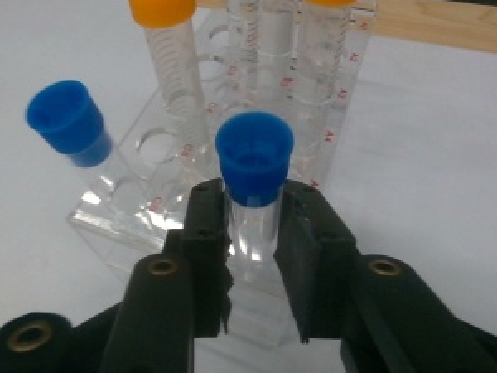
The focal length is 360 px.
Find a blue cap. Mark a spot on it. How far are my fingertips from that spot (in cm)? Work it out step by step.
Where the fingertips would meet: at (245, 213), depth: about 11.2 cm
Blue cap: at (254, 136), depth: about 7.5 cm
Forward = object depth - fingertip depth = 7.5 - 11.2 = -3.7 cm
Right of the fingertips: about -0.1 cm
Down from the fingertips: about -1.8 cm
Distance = sqrt(forward^2 + right^2 + down^2) = sqrt((-3.7)^2 + (-0.1)^2 + (-1.8)^2) = 4.1 cm
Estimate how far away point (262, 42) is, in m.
0.165
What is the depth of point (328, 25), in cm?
11.8
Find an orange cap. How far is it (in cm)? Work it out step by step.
Pixel: (161, 10)
Edge pixels: (131, 10), (194, 10)
Size in the image = 194 - 131 = 63 px
True size: about 1.9 cm
Depth = focal length * true size / size in the image = 360 * 1.9 / 63 = 10.9 cm
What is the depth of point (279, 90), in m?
0.154
